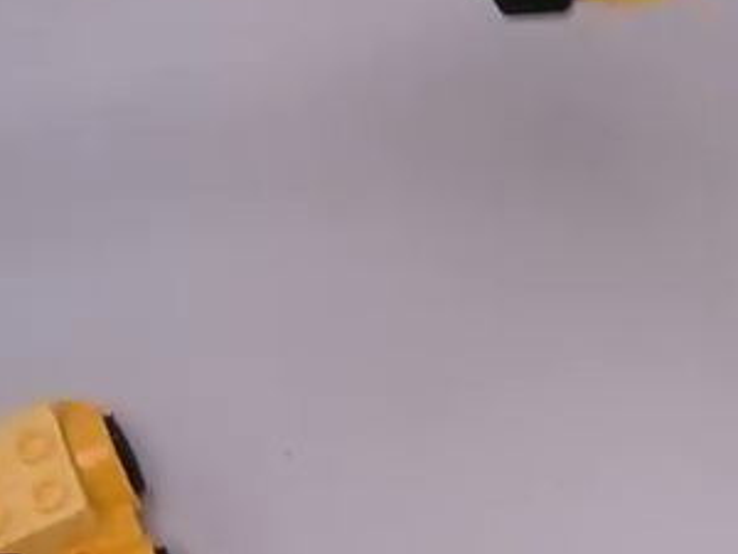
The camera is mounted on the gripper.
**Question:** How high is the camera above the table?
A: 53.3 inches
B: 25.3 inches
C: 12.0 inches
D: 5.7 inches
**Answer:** C: 12.0 inches

